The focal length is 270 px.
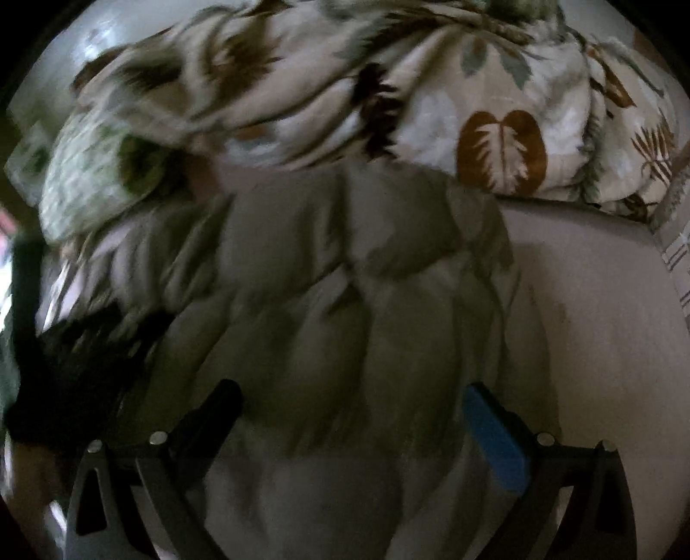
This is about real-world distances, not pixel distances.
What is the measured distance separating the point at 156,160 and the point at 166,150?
0.021 metres

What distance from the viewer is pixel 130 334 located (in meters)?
0.129

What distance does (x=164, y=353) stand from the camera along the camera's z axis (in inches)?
4.95

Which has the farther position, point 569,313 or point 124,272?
point 569,313

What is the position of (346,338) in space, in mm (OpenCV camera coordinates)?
(-1, 18, 127)

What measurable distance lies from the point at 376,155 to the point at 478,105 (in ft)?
0.395

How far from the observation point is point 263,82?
0.197 meters

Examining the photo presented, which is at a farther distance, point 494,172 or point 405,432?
point 494,172

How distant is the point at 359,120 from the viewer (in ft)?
0.695

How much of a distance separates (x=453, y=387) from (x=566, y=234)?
0.272 m

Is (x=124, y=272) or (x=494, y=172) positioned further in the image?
(x=494, y=172)

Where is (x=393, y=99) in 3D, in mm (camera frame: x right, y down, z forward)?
(42, -189, 195)

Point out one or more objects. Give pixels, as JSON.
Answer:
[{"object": "jacket", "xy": [345, 280]}]

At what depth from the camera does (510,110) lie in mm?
174

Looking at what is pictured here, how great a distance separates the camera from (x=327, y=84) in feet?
0.632

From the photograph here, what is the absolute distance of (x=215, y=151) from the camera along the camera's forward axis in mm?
233

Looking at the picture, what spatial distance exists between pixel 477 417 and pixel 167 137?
1.197 ft

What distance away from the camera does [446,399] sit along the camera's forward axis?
11.6 cm
